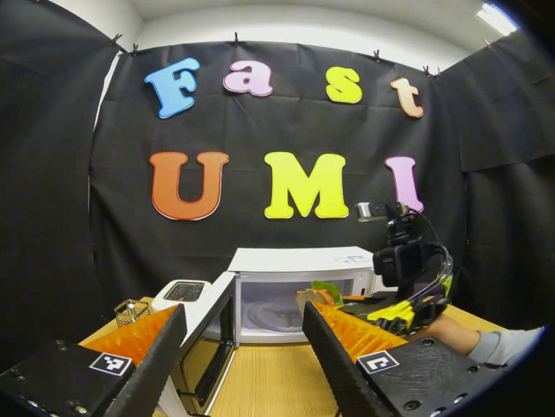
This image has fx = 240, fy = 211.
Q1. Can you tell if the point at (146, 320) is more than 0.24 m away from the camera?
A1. no

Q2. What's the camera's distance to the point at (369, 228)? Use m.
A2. 0.926 m

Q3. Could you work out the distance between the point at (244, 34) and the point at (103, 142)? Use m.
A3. 0.943 m

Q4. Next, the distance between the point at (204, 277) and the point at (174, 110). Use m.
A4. 0.801 m

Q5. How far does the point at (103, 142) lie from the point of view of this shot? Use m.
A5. 0.750 m

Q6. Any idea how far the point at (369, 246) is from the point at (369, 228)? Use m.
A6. 0.083 m

